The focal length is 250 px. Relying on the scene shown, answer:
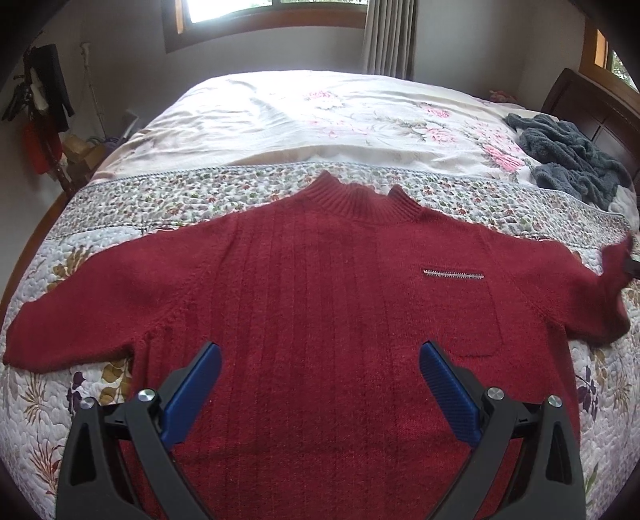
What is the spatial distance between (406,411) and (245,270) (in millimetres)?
197

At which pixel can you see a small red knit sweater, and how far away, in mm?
(320, 304), 218 mm

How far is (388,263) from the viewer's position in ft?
0.829

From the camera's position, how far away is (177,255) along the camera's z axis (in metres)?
0.248

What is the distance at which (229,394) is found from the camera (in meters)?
0.162

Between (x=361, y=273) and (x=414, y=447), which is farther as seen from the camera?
(x=361, y=273)

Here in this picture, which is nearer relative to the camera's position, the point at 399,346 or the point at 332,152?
the point at 399,346

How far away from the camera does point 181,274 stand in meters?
0.230

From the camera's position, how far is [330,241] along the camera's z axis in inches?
10.47

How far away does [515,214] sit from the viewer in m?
0.311

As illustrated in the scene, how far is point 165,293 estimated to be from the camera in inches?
8.35

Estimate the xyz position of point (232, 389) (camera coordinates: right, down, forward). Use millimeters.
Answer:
(-67, 89, 166)

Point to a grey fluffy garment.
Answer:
(568, 156)

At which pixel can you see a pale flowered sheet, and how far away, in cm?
(320, 116), 53.0 cm

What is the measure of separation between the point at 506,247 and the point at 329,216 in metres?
0.257

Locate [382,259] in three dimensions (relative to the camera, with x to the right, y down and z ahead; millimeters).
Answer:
(66, -14, 255)

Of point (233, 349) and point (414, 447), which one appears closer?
point (414, 447)

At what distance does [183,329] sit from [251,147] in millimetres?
405

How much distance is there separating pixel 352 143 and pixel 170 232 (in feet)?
1.205

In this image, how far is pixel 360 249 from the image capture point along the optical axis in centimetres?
26.4
